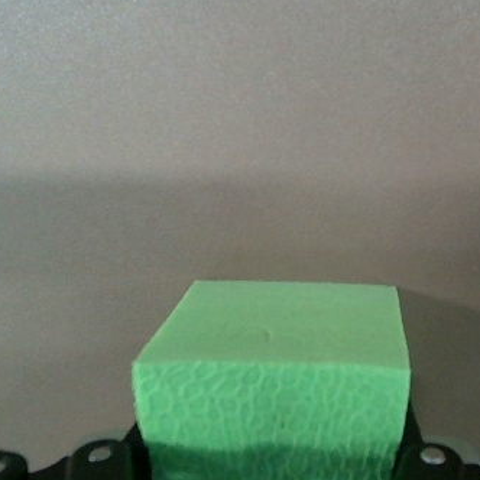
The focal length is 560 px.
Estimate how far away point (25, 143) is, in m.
0.159
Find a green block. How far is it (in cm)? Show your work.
Location: (273, 385)
Opposite edges: (138, 416), (404, 416)
Apparent size = 404 - 138 = 266 px
Real size: about 5.3 cm
Depth = focal length * real size / apparent size = 560 * 5.3 / 266 = 11.2 cm
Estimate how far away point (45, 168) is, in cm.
16.1
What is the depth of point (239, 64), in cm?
15.3
